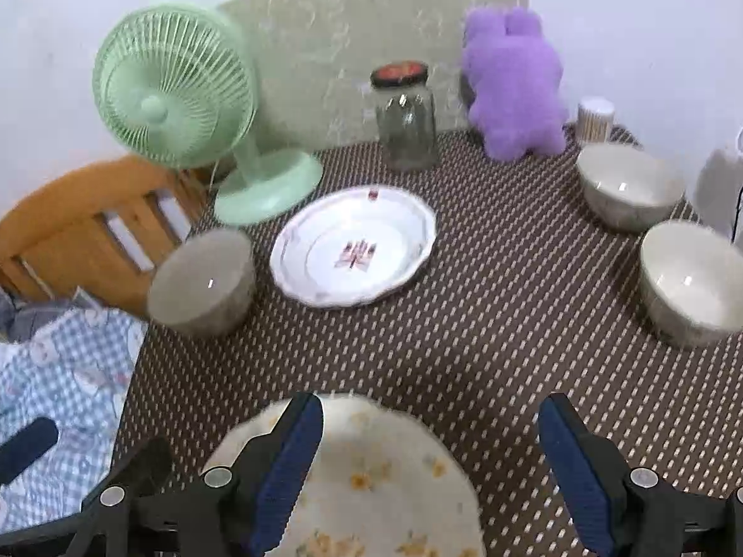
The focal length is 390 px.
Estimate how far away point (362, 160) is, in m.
0.55
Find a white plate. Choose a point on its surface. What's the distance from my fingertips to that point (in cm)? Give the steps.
Where the fingertips would meet: pixel (432, 405), depth: about 12.9 cm
White plate: pixel (353, 246), depth: about 41.5 cm
Ahead = object depth - fingertip depth = 41.5 - 12.9 = 28.6 cm
Right of the fingertips: about -8.3 cm
Down from the fingertips: about -9.3 cm
Straight-line distance = sqrt(ahead^2 + right^2 + down^2) = sqrt(28.6^2 + (-8.3)^2 + (-9.3)^2) = 31.2 cm
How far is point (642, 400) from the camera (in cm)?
28.0
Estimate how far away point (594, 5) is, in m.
0.42
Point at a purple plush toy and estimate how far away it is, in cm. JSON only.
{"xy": [511, 67], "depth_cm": 42.9}
